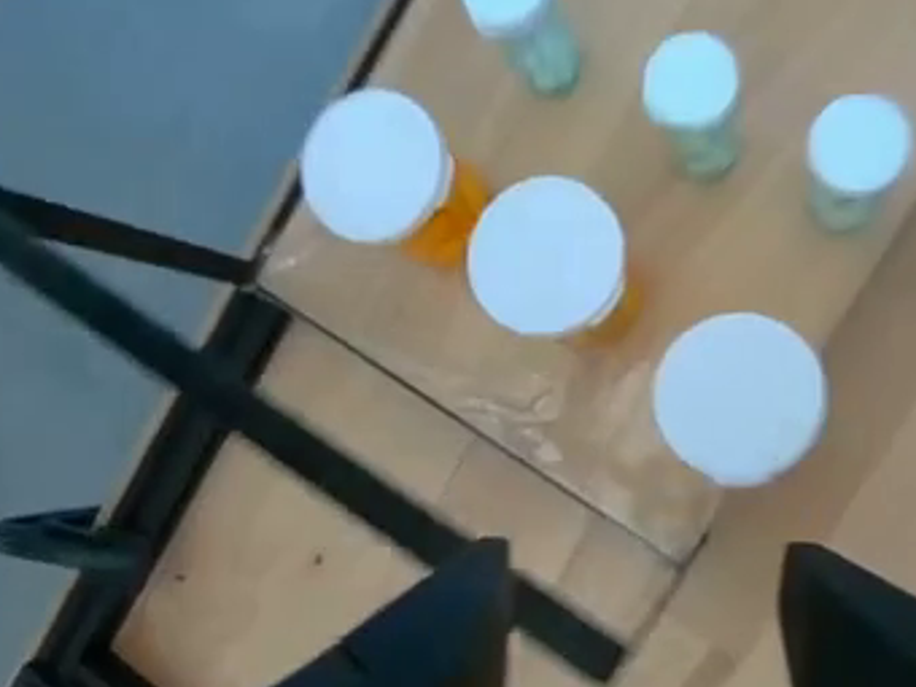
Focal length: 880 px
Query: Sorting detections by x ascending, would the white cap seen at (x=739, y=383) come before or after an object sitting exactly at the image centre?
[A] before
[B] after
Result: [B]
Query: Does the left side of the frame lie nearer to the white cap seen at (x=739, y=383) than the right side does?
[A] yes
[B] no
Result: [B]
Query: Between the pale greenish bottle seen at (x=691, y=66) and the image centre, which has the larger pixel x-coordinate, the centre or the object?
[A] the object
[B] the centre
Result: [A]
